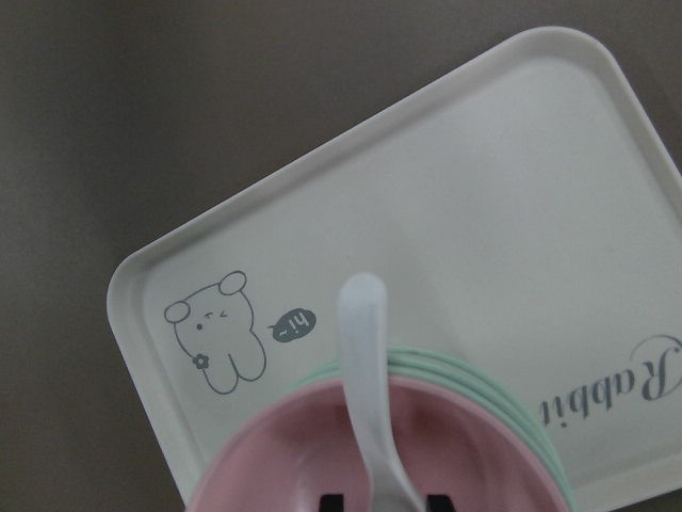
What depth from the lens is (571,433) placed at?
23.9 centimetres

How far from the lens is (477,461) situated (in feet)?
0.667

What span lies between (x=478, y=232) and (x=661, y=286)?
0.086 m

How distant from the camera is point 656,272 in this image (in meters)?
0.230

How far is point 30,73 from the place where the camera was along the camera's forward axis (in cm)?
33.2

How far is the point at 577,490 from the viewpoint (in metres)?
0.238

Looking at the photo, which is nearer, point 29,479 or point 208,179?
point 208,179

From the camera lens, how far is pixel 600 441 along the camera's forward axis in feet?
0.774

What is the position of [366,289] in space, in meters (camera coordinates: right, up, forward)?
(0.013, -0.019, 0.263)

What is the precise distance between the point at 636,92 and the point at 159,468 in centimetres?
33.4

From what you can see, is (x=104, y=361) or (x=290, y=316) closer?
(x=290, y=316)

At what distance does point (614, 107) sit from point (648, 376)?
0.128 m

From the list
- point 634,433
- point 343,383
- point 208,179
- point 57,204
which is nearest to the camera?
point 343,383

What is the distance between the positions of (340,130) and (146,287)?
0.152 meters

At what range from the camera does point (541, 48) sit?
24.1 centimetres

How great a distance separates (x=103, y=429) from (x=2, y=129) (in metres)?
0.215

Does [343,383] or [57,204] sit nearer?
[343,383]

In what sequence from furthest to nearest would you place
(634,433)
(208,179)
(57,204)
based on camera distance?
(57,204)
(208,179)
(634,433)

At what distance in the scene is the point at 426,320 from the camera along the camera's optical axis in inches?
10.17

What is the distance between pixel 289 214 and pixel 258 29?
0.111 metres

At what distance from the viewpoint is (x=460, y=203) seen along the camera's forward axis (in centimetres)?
25.4

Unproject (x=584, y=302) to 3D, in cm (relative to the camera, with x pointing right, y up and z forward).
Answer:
(11.7, -2.3, 23.8)

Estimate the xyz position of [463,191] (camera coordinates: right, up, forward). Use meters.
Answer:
(0.062, 0.032, 0.254)
